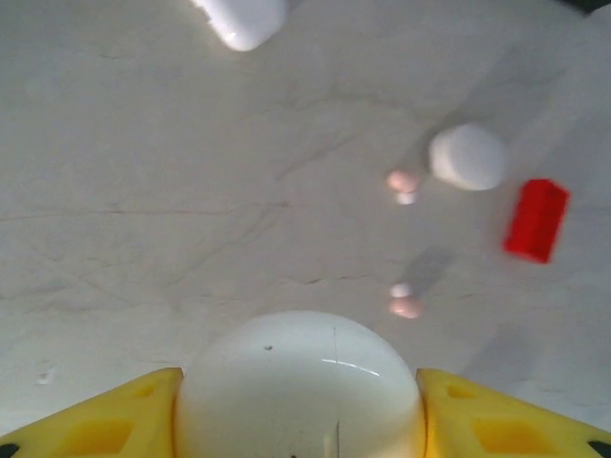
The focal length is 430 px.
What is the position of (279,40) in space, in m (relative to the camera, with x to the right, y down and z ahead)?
(-0.016, -0.114, 0.261)

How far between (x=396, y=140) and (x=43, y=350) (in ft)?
0.824

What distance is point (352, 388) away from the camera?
7.2 centimetres

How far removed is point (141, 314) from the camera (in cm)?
23.4

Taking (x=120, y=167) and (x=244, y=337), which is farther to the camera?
(x=120, y=167)

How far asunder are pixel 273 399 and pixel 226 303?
19.0 cm

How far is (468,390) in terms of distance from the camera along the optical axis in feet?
0.244

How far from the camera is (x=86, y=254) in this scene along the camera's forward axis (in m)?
0.220

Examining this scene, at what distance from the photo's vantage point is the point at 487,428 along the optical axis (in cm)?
6.6

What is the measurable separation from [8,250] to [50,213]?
26 mm

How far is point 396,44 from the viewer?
11.78 inches

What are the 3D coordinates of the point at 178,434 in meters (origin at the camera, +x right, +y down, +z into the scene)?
(-0.022, 0.035, 0.072)

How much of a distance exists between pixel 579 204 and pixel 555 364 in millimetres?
153

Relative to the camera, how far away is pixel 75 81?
0.700 ft

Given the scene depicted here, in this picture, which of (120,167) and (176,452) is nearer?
(176,452)

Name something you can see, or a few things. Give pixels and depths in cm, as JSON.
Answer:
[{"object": "rounded white charging case", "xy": [295, 442], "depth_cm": 6.9}, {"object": "pink earbuds", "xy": [402, 184], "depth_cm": 29.6}, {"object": "white pebble case", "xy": [467, 155], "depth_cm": 30.1}]

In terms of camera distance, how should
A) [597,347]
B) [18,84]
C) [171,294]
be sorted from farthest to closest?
[597,347], [171,294], [18,84]

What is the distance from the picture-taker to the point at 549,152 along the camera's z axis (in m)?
0.380
